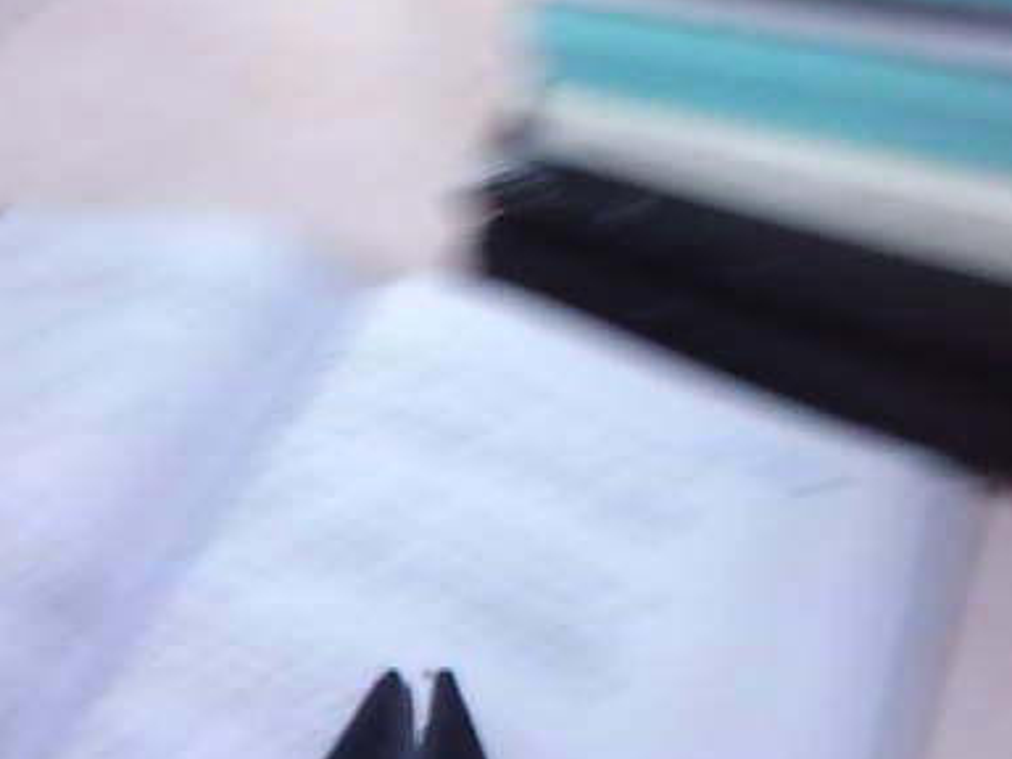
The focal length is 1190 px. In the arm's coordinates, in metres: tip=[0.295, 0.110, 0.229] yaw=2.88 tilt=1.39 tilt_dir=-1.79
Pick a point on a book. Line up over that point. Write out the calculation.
Book: pixel (64, 578)
Where the gripper would land: below the image
Offset right in the image ≈ -0.170 m
Offset up in the image ≈ 0.140 m
Image right, in the arm's axes = (cos(yaw), sin(yaw)) = (cos(2.88), sin(2.88)) = (-0.966, 0.259)
Image up, in the arm's axes = (-sin(yaw), cos(yaw)) = (-0.259, -0.966)
Move = offset right × image right + offset up × image up = -0.170 × (-0.966, 0.259) + 0.140 × (-0.259, -0.966) = (0.128, -0.179) m
Target = tip + move = (0.295, 0.110) + (0.128, -0.179) = (0.423, -0.069) m
Distance to move = √(0.128² + (-0.179)²) = 0.220 m
Lined up before moving (within 0.02 m)? 0.220 ≥ 0.02, so no
